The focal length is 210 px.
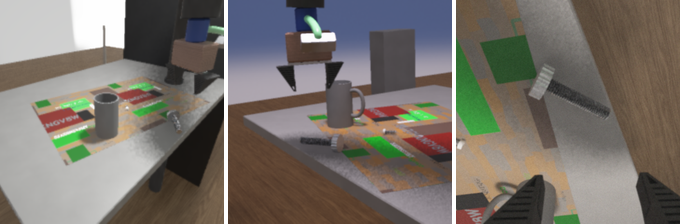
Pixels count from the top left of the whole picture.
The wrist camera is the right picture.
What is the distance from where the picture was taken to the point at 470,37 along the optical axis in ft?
0.72

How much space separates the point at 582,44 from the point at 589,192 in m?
0.25

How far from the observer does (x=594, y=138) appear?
292 mm

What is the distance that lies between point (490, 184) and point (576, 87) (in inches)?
8.93

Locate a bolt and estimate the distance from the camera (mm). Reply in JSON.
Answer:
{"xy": [565, 93], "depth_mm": 225}

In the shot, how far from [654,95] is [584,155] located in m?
0.97

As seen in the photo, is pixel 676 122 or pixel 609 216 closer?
pixel 609 216

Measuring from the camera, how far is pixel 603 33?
3.195ft

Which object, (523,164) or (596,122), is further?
(523,164)

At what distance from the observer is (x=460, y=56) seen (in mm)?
230

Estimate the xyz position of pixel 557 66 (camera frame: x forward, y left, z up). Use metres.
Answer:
(0.234, 0.011, 0.050)

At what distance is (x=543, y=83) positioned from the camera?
20.6 cm

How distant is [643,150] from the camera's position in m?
1.39

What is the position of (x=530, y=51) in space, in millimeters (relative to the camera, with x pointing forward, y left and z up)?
(225, 39, 64)

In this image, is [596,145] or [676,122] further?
[676,122]

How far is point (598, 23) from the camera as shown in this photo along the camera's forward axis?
952 millimetres

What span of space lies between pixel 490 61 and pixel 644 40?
92.2 cm

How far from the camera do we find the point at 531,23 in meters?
0.21
